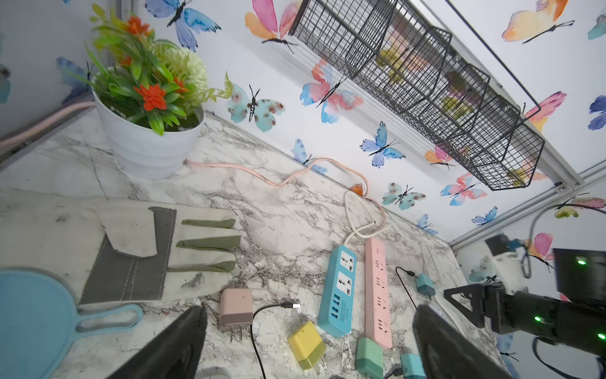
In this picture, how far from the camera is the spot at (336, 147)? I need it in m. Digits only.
0.607
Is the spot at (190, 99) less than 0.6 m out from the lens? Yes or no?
yes
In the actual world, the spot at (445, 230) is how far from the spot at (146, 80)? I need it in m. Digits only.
0.983
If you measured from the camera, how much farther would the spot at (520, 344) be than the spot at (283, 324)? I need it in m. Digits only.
0.306
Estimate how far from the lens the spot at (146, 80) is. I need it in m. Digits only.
0.242
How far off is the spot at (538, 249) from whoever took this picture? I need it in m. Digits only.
0.685
